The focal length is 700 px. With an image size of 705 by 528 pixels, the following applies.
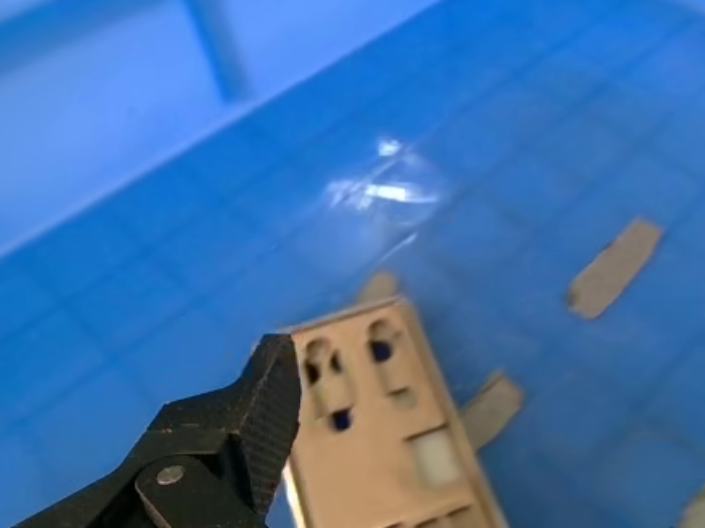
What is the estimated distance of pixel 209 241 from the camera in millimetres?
244

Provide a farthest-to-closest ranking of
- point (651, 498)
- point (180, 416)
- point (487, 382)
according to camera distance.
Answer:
point (487, 382), point (651, 498), point (180, 416)

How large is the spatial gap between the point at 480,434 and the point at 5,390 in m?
0.136

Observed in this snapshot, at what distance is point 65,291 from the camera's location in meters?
0.237

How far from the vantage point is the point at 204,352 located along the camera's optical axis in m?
0.215

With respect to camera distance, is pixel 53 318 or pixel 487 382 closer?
pixel 487 382

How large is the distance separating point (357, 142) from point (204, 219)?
63mm

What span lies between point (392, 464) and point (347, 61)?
0.187m

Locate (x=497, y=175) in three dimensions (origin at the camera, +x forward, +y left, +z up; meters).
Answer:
(0.249, -0.052, 0.032)

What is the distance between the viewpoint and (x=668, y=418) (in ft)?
0.591

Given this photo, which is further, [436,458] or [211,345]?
[211,345]

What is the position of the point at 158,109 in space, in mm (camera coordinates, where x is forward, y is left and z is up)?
(263, 66, 53)

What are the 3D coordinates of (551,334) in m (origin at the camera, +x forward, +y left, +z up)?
(0.203, -0.060, -0.021)

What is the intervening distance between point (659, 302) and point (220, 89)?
6.91 inches

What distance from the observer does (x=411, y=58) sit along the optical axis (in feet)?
0.981

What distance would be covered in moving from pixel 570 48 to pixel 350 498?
0.216 meters

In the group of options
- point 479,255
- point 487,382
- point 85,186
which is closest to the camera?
point 487,382

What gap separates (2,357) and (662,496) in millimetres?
192

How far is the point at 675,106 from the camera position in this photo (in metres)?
0.262

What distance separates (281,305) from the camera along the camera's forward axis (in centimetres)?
22.3

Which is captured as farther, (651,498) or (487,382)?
(487,382)

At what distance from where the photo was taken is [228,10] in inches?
10.29

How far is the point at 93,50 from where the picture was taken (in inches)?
9.37
